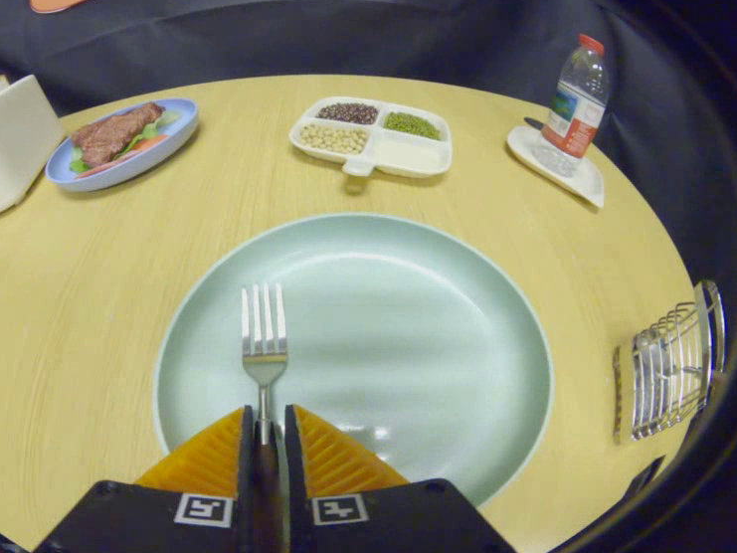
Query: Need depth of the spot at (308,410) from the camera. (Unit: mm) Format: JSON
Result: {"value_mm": 142}
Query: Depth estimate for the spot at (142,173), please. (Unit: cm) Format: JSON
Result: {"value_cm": 25.5}
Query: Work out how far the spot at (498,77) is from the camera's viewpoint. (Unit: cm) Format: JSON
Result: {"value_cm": 60.6}
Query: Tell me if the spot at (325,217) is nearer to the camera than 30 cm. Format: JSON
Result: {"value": true}
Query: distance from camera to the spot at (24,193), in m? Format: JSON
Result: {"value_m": 0.200}
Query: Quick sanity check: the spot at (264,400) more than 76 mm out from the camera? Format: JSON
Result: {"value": true}
